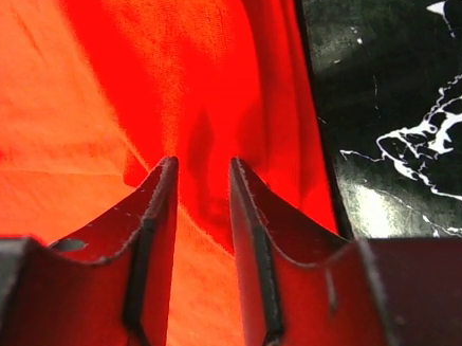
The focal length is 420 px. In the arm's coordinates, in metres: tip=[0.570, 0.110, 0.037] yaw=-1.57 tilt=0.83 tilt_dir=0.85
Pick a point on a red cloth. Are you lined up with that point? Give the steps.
Red cloth: at (141, 43)
Where the gripper would land, going straight down: (218, 157)
Offset right in the picture ~ -0.040 m
Offset up in the picture ~ 0.038 m
Picture right, in the arm's axes = (cos(yaw), sin(yaw)) = (cos(-1.57), sin(-1.57)) = (0.001, -1.000)
Picture up, in the arm's axes = (-sin(yaw), cos(yaw)) = (1.000, 0.001)
Move = offset right * picture right + offset up * picture up = -0.040 * (0.001, -1.000) + 0.038 * (1.000, 0.001) = (0.038, 0.040) m
Goal = tip + move = (0.570, 0.110) + (0.038, 0.040) = (0.608, 0.150) m
Length of the move = sqrt(0.038**2 + 0.040**2) = 0.055 m
Lined up (within 0.02 m)? 0.055 >= 0.02, so no
